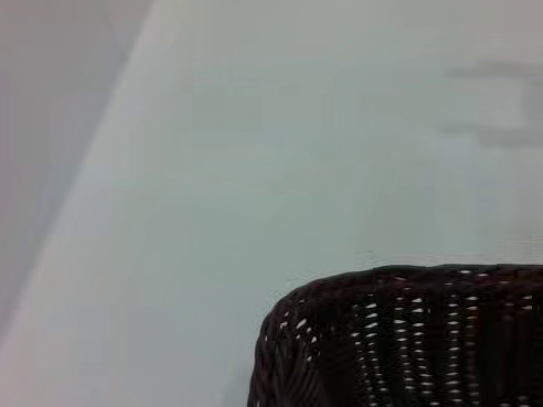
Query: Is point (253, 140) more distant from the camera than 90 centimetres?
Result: no
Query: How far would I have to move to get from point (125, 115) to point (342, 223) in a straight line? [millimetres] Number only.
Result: 217
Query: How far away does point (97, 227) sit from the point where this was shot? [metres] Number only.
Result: 0.497
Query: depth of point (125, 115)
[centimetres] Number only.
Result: 56.1
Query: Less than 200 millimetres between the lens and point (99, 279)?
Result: no
